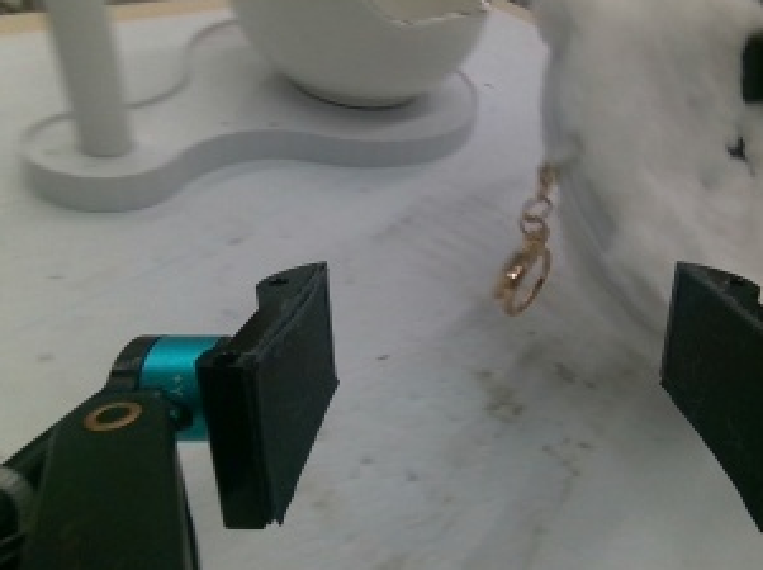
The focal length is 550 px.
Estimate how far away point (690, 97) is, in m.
0.187
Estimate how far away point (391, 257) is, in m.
0.236
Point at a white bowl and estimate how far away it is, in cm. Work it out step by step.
Pixel: (366, 49)
Opposite edges: (259, 49), (470, 49)
Apparent size = 470 - 259 = 211 px
Physical size ≈ 10.4 cm
Distance = focal length × physical size / apparent size = 550 × 10.4 / 211 = 27.1 cm
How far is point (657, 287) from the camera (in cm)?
16.1
